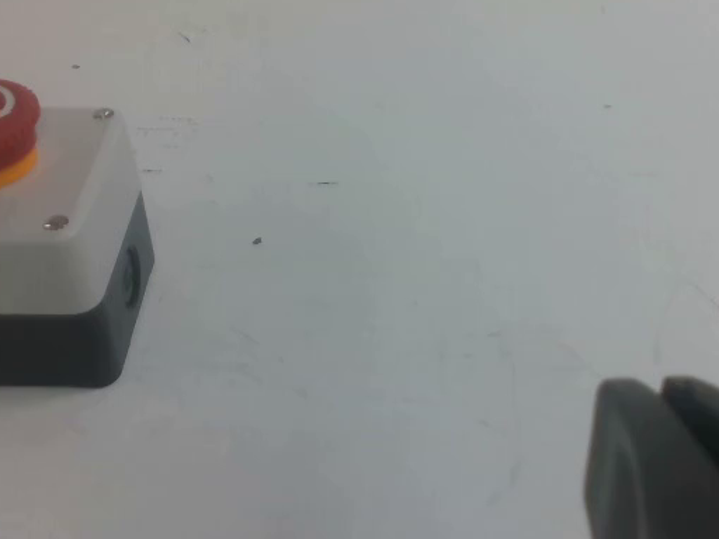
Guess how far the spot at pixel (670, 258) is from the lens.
The depth is 0.327 m.

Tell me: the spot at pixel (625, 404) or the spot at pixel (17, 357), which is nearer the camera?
Pretty sure it's the spot at pixel (625, 404).

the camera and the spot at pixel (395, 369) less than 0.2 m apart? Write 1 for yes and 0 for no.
0

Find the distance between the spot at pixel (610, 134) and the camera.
Roughly 0.391 m from the viewpoint.

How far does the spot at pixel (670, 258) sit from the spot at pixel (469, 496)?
Just about 0.135 m.

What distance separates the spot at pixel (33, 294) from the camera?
That's 0.249 m.

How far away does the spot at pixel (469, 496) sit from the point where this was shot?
Roughly 0.249 m from the viewpoint.

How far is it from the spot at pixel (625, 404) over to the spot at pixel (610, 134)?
About 0.313 m, straight-line.

